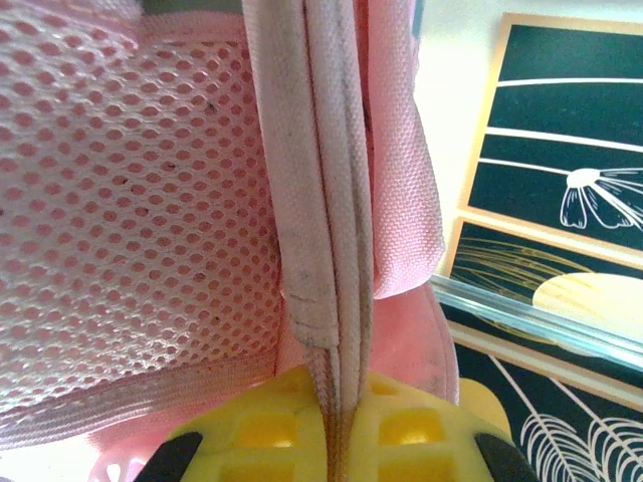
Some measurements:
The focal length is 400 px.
What distance is the spot at pixel column 342, row 305 from the camera at (cm)? Tell me briefly. The depth is 7.8 cm.
Distance of the spot at pixel column 465, row 96 relative to the spot at pixel column 473, row 102 (cm)? Tell me briefly. 1.3 cm
What is the direct line distance between the spot at pixel column 330, row 406 and the spot at pixel column 351, row 273 (cm)? Tell me briefly. approx 2.6 cm
Pick the farther one: the spot at pixel column 465, row 96 or the spot at pixel column 351, row 273. Tell me briefly. My answer is the spot at pixel column 465, row 96.
Along the camera's viewing axis, how much farther is the spot at pixel column 483, row 61 than the spot at pixel column 330, row 406 (cm)? Tell me briefly. 38.7 cm farther.
The spot at pixel column 338, row 251 or the spot at pixel column 473, row 102: which one is farther away from the camera? Tell me briefly. The spot at pixel column 473, row 102 is deeper.
